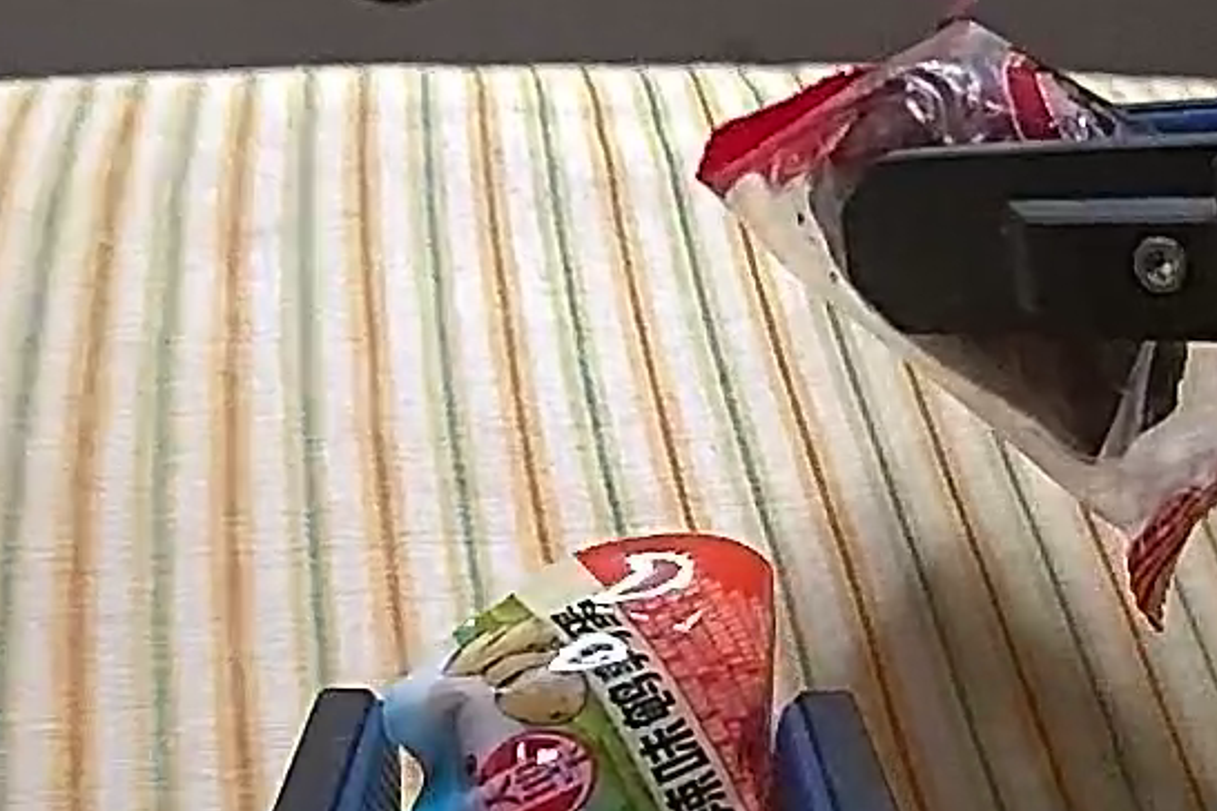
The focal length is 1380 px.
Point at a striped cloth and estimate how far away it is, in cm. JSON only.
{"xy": [148, 411], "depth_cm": 17.3}
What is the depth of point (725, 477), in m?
0.178
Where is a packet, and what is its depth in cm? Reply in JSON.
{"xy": [594, 731], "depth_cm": 11.1}
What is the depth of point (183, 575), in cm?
15.8
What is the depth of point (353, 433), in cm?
17.5
